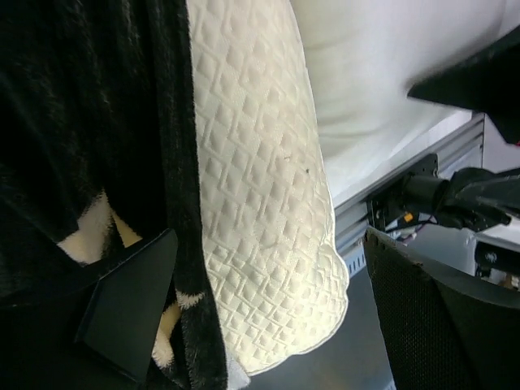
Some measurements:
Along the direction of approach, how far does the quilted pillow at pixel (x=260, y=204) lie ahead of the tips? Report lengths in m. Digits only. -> 0.038
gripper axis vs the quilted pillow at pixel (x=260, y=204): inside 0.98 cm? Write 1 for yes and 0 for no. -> 0
